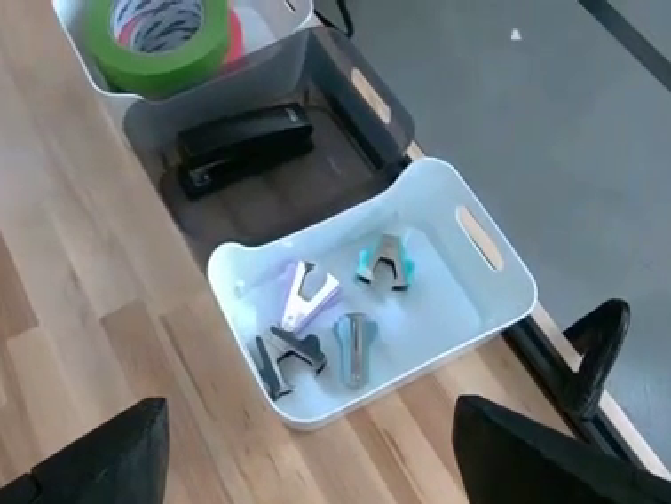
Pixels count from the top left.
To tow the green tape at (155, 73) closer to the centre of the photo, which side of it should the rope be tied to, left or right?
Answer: Right.
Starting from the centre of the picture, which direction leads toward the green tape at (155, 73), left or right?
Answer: Left.
